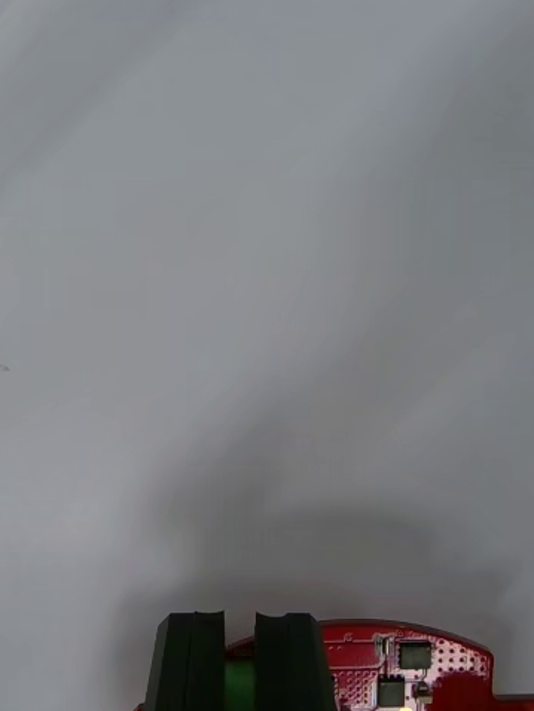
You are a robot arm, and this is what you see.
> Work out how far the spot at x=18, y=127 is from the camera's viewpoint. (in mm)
106 mm
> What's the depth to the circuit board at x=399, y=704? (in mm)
112 mm
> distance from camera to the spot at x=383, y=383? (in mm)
120 mm
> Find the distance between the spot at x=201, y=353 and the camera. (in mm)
116 mm
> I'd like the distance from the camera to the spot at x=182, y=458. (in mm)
119 mm
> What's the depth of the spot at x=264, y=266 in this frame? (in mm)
114 mm
